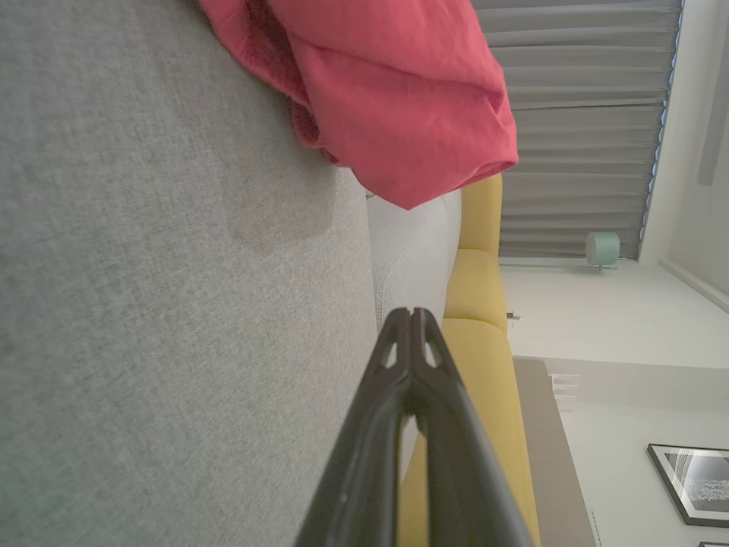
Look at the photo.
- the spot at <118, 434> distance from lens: 10.5 cm
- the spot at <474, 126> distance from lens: 16.6 cm
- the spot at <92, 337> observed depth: 9.8 cm
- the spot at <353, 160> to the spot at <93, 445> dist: 13.8 cm
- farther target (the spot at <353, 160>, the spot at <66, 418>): The spot at <353, 160>
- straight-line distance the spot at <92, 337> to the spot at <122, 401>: 2.1 cm
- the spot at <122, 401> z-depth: 10.6 cm
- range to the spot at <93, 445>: 9.8 cm
